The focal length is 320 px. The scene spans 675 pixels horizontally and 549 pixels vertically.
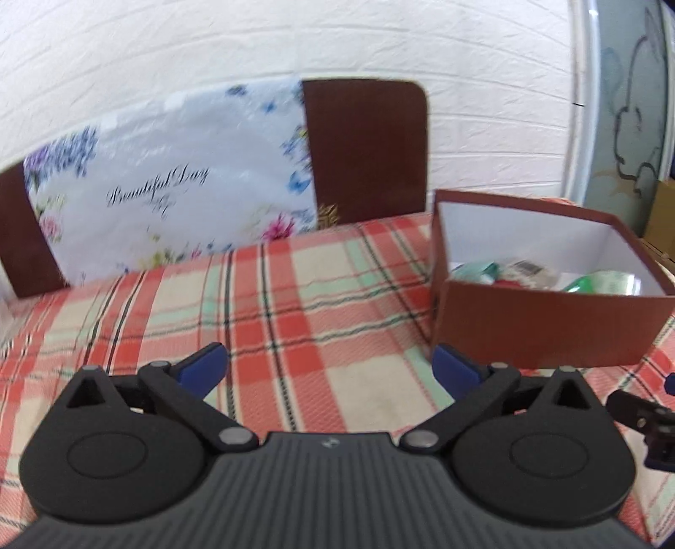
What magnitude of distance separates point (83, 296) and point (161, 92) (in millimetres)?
330

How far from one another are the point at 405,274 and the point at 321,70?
314 mm

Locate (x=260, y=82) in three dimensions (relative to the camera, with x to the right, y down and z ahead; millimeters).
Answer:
(-93, -260, 372)

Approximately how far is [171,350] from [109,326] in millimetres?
111

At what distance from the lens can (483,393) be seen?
0.246 ft

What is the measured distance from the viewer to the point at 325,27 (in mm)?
358

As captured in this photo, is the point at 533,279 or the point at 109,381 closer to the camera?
the point at 109,381

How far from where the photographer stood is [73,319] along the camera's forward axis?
1.101ft

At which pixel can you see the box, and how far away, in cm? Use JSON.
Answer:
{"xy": [544, 325], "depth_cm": 21.2}

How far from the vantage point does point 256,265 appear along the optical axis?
416mm

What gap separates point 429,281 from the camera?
0.37 m

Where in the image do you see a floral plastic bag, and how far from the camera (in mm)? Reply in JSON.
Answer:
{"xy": [169, 182], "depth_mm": 396}

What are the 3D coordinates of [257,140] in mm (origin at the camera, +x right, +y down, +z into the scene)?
(-98, -182, 406)

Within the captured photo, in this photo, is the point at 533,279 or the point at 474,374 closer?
the point at 474,374

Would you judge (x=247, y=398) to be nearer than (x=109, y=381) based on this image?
No

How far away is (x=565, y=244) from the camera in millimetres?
332

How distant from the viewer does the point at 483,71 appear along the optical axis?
0.44 m

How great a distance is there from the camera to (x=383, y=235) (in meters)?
0.45

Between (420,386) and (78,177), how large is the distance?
51.5 centimetres
